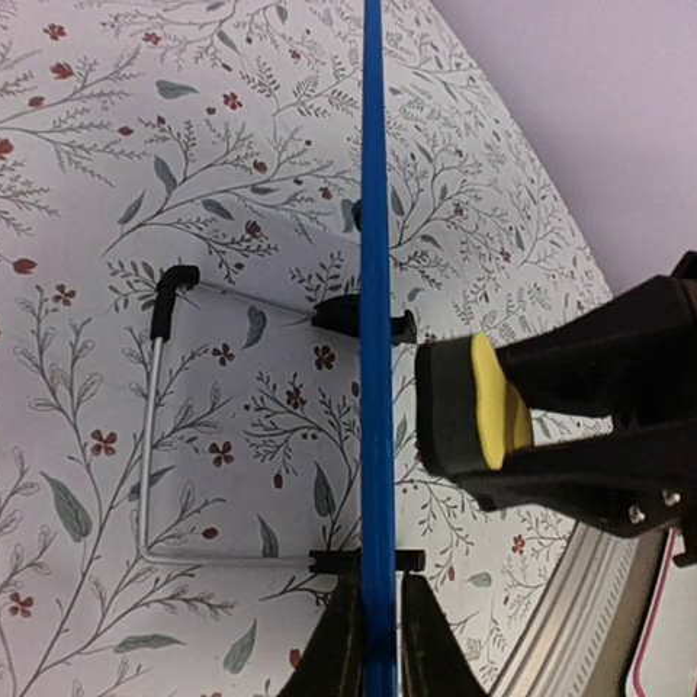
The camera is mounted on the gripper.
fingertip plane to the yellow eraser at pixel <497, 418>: 0.05 m
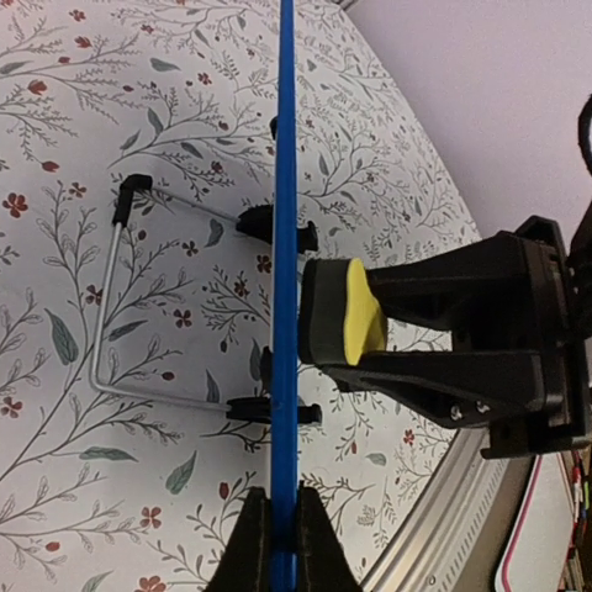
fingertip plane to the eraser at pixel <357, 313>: 0.06 m
